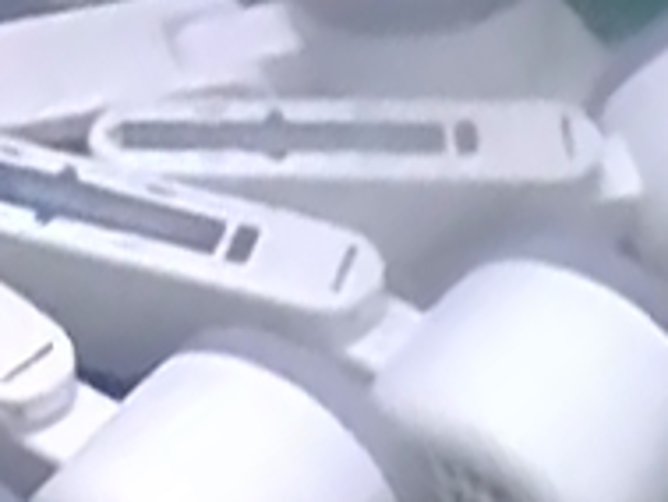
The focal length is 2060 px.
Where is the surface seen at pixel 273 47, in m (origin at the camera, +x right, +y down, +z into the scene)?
(-0.013, -0.044, 0.448)

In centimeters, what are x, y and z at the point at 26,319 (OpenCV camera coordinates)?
(-5.6, 1.3, 37.5)

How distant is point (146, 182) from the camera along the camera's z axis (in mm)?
409

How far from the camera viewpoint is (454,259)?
0.407 m

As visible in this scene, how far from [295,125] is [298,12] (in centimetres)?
3.1

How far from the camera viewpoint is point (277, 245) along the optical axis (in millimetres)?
398

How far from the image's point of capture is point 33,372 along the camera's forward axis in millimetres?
371

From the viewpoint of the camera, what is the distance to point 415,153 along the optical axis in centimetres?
41.8

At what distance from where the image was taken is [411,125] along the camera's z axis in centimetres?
42.2

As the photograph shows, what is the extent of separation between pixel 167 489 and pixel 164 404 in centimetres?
1.8

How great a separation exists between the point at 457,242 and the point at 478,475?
2.27 inches

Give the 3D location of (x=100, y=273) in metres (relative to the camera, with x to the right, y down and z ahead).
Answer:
(-0.045, 0.004, 0.398)

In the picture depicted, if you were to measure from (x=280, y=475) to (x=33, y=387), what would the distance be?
4.8cm

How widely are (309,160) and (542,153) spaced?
0.155ft

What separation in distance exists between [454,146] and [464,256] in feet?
0.085

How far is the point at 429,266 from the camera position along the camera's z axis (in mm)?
405

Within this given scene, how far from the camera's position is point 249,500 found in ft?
1.188

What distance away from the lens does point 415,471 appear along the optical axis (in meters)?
0.367
